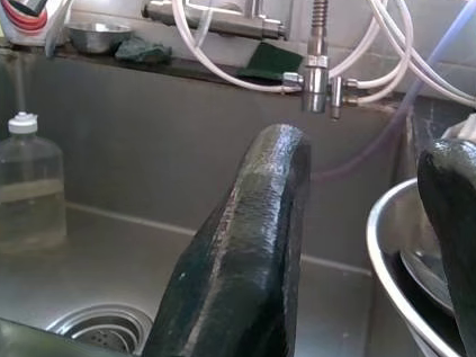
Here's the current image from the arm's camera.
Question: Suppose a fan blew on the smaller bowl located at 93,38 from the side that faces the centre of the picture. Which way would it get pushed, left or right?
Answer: left

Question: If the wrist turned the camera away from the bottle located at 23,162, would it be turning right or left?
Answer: right

